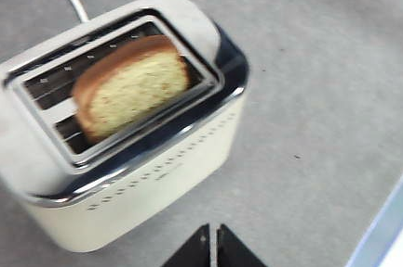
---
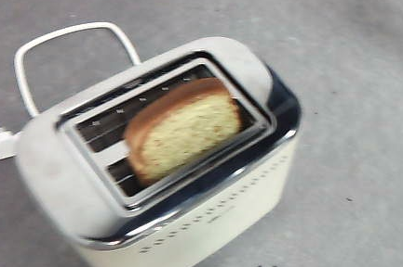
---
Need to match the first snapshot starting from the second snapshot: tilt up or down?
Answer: down
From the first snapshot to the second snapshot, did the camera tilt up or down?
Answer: up
